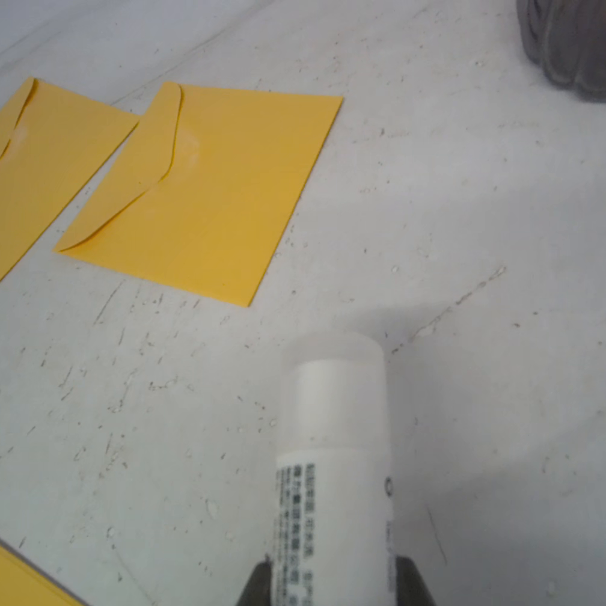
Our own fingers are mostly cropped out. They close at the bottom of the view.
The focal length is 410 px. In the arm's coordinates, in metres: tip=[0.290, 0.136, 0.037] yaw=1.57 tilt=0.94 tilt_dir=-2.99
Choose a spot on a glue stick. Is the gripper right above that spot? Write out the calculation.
Glue stick: pixel (332, 475)
Going straight down, the gripper lands at: (332, 583)
Error right in the picture ≈ 0.006 m
Error up in the picture ≈ 0.018 m
Picture right, in the arm's axes = (cos(yaw), sin(yaw)) = (cos(1.57), sin(1.57)) = (0.001, 1.000)
Picture up, in the arm's axes = (-sin(yaw), cos(yaw)) = (-1.000, 0.001)
Move = error right × picture right + error up × picture up = 0.006 × (0.001, 1.000) + 0.018 × (-1.000, 0.001) = (-0.018, 0.006) m
Goal = tip + move = (0.290, 0.136) + (-0.018, 0.006) = (0.272, 0.142) m
Distance to move = √((-0.018)² + 0.006²) = 0.019 m
Lined up (within 0.02 m)? 0.019 < 0.02, so yes
